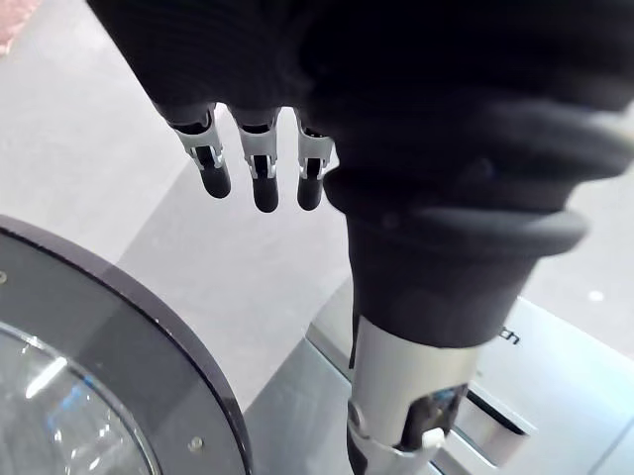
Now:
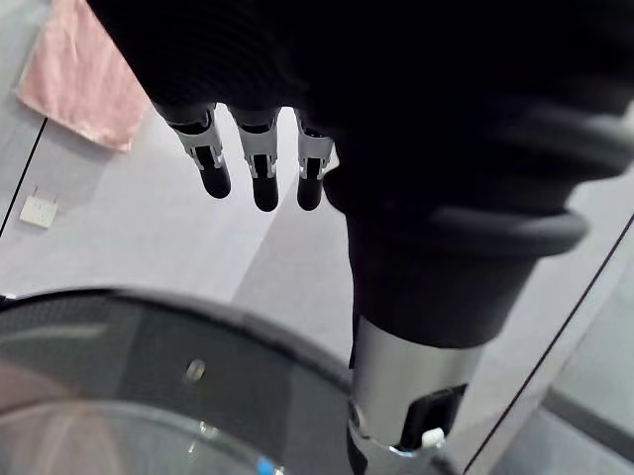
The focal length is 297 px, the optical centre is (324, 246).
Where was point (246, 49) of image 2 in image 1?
on the gripper
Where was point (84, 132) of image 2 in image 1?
out of view
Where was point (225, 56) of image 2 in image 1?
on the gripper
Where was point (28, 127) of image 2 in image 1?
out of view
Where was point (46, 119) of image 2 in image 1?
out of view
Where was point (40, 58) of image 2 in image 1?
out of view
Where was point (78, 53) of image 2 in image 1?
out of view
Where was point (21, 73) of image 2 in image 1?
out of view
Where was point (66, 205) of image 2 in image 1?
out of view
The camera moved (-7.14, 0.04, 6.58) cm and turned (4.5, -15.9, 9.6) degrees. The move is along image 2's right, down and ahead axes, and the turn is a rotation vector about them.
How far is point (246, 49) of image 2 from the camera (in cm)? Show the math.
Same point in image 1: it moves with the camera, so can't triangulate
Estimated depth ~ 5.7 cm
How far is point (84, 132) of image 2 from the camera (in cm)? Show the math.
Same point in image 1: out of view, so can't triangulate
Estimated depth ~ 87.9 cm
